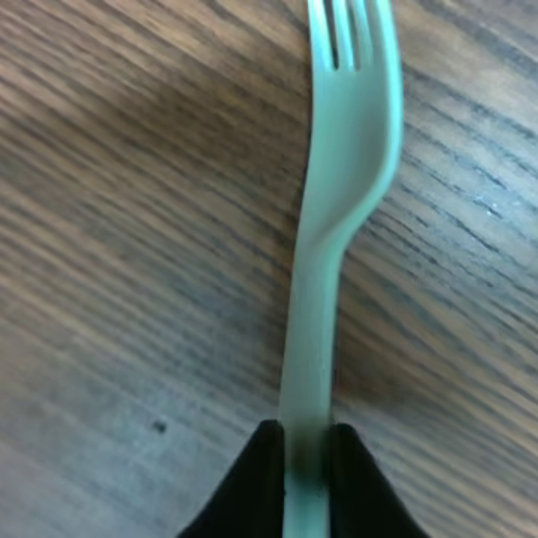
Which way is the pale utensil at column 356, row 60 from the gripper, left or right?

Going by the photo, right.

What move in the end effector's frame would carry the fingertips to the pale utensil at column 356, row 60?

Shift 1.0 centimeters right, 6.7 centimeters up and 3.8 centimeters forward.

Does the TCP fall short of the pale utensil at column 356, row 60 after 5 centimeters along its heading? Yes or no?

No.

